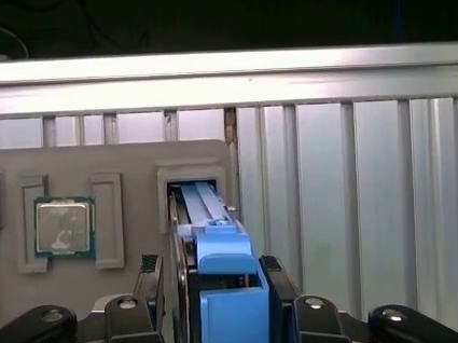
The camera sees the disk at (217, 220) at a depth of 164 millimetres.
To grasp the processor chip at (64, 228), the gripper must open about 37 millimetres.
The range from the camera to the grey fixture plate at (137, 161) is 274 millimetres.
Along the camera's viewing axis, the processor chip at (64, 228) is 260 millimetres out.
